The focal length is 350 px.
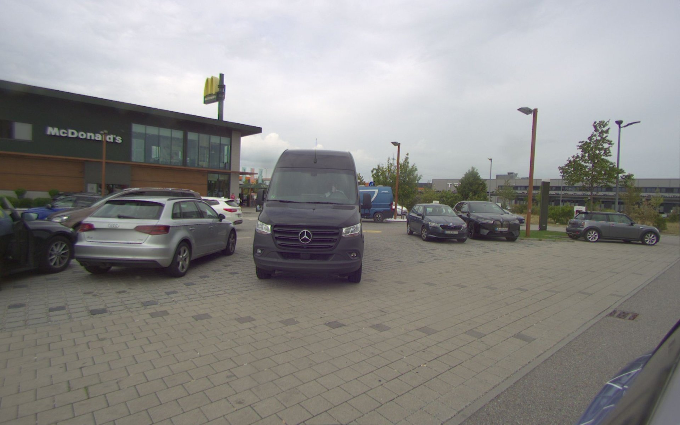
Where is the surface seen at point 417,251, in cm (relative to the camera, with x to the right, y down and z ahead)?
(245, 125, 1052)

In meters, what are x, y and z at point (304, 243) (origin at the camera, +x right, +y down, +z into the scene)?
(-0.50, 0.55, 5.67)

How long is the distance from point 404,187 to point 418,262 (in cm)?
1980

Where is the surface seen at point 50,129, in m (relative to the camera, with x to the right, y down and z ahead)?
(-24.58, -6.59, 30.30)

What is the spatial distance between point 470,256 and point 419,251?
56.6 inches

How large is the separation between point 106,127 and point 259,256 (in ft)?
115

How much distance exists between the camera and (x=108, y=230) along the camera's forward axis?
603 centimetres

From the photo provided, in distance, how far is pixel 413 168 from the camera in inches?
1110

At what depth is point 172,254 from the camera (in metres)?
6.11

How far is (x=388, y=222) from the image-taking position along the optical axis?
79.1 feet

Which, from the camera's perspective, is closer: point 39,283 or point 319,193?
point 39,283

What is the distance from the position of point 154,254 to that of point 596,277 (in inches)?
352

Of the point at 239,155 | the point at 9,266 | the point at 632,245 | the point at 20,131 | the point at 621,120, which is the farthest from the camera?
the point at 239,155

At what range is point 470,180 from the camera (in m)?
42.0

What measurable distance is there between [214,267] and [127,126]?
33561 mm

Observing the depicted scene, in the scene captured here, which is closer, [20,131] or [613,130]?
[613,130]

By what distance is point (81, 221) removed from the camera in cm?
595

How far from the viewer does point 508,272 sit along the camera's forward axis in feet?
26.1

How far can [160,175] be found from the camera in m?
36.4

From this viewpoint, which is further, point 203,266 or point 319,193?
point 319,193

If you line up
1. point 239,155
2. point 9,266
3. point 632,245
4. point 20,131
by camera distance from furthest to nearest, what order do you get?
point 239,155, point 20,131, point 632,245, point 9,266

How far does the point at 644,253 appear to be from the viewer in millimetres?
12200

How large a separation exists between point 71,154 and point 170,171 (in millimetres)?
8476
